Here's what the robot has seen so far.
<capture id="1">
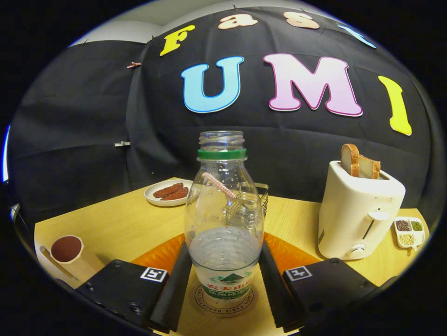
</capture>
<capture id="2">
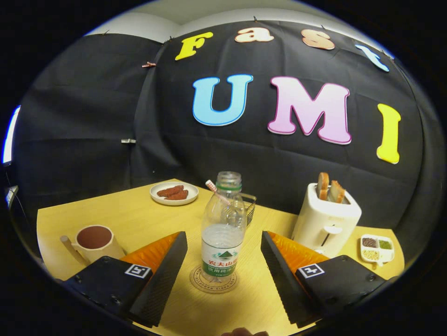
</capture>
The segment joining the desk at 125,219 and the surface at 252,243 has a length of 38.3 centimetres.
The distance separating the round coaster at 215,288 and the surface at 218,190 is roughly 21.1 centimetres.
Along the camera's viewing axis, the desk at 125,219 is 38.0 centimetres out.
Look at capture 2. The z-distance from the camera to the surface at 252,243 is 33.6 centimetres.
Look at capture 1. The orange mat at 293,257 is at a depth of 8.4 centimetres.
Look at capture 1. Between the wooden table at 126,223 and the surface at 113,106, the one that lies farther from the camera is the surface at 113,106.
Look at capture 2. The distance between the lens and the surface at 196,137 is 73.6 centimetres.
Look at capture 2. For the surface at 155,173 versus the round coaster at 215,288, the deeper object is the surface at 155,173.
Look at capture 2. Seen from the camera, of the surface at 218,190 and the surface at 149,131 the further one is the surface at 149,131.
